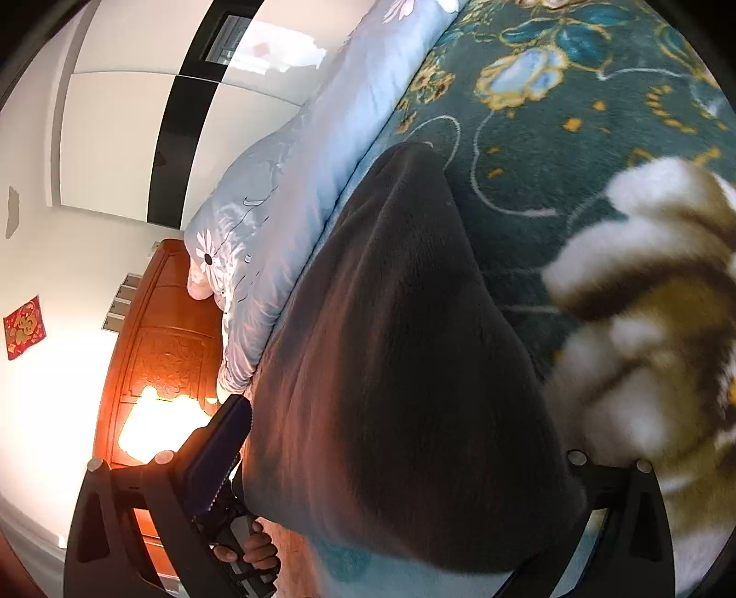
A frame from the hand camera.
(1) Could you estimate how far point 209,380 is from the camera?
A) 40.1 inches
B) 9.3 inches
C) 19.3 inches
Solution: A) 40.1 inches
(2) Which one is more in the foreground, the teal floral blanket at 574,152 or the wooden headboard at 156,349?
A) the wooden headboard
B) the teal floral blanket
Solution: B) the teal floral blanket
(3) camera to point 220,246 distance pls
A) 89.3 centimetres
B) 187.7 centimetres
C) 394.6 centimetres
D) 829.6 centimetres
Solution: A) 89.3 centimetres
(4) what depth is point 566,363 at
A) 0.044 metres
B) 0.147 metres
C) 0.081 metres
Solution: C) 0.081 metres
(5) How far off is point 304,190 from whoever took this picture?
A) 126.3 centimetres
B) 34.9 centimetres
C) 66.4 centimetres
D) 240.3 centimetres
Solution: B) 34.9 centimetres
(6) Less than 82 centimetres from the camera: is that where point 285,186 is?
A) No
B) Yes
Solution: B) Yes
